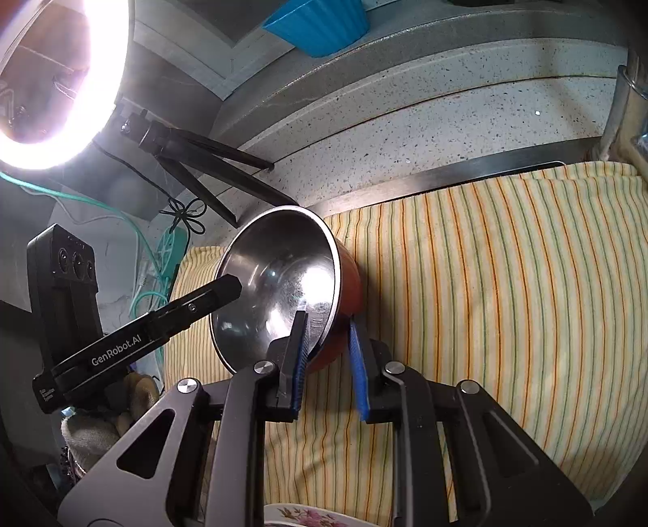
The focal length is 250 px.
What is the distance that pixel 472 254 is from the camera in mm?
132

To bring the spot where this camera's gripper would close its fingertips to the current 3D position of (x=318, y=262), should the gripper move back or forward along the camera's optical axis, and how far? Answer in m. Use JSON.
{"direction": "forward", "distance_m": 0.041}

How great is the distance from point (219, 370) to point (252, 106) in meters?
0.31

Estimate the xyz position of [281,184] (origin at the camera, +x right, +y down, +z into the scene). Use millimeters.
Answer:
(-56, -91, 307)

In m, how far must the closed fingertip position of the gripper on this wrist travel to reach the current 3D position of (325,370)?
0.06

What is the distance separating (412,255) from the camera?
0.15 meters

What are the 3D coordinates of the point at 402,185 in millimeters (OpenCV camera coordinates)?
(67, -63, 207)

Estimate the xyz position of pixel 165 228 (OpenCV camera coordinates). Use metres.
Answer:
(-0.369, -0.065, 0.494)

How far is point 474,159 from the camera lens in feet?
0.57

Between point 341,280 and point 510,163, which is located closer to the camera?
point 341,280

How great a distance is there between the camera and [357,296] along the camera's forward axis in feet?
0.45

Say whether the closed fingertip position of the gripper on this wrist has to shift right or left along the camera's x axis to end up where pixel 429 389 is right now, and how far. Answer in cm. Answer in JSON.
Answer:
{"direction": "right", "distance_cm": 3.2}

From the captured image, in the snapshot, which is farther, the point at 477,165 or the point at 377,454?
the point at 477,165

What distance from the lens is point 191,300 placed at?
0.453ft

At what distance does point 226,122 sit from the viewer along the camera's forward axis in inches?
11.44

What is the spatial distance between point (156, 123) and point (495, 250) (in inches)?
11.56

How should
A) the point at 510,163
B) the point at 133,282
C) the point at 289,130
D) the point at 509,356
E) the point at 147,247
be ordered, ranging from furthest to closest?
1. the point at 133,282
2. the point at 147,247
3. the point at 289,130
4. the point at 510,163
5. the point at 509,356

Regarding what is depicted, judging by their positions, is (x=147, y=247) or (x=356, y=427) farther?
(x=147, y=247)

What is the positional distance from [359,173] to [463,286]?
0.521 feet

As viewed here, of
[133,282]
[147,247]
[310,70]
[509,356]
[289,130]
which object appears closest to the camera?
[509,356]

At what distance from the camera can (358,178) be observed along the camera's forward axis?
0.792ft

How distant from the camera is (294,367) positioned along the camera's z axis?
7.9 centimetres

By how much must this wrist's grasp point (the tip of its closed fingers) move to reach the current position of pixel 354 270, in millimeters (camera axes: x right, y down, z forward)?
(15, -28, 10)

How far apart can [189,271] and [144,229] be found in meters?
0.32

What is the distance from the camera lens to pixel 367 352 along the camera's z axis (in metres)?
0.09

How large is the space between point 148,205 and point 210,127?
271mm

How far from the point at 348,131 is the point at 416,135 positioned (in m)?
0.09
